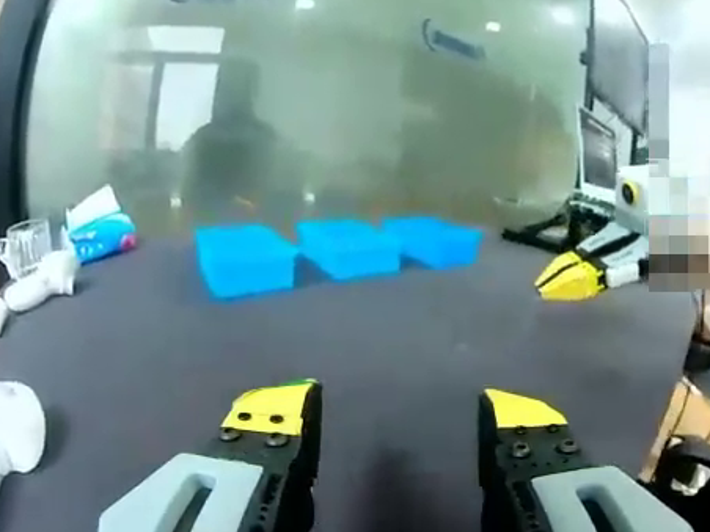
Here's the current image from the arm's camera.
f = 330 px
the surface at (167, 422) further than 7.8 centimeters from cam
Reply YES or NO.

YES

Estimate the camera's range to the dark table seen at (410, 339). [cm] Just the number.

32.9

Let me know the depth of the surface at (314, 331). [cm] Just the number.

33.4

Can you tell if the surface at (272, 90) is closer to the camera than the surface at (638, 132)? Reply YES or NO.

YES

